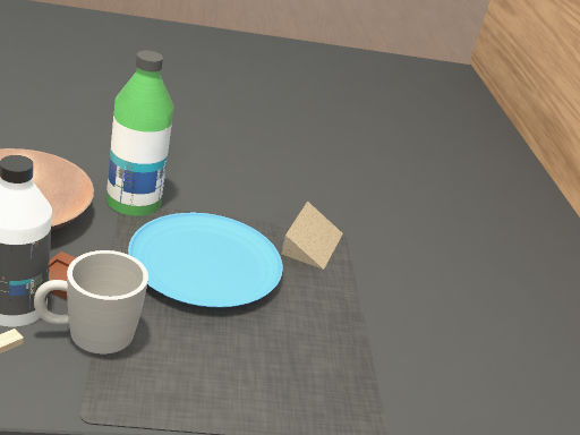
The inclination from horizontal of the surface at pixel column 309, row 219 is 27 deg.
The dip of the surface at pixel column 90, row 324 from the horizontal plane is 85 deg.
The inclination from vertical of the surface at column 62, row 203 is 63 deg.
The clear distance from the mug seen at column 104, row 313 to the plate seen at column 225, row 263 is 0.04 meters.
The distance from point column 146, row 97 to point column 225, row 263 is 0.21 meters.
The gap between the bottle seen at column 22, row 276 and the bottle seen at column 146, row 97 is 0.18 meters.
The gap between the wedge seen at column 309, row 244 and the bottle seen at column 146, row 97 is 0.17 meters.
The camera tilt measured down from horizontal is 32 deg.
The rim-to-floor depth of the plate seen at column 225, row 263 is 0.01 meters.
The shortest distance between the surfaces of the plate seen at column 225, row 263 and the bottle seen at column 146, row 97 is 0.03 meters.
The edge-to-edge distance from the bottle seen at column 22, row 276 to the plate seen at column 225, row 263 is 0.10 meters.
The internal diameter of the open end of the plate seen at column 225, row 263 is 0.18 meters.
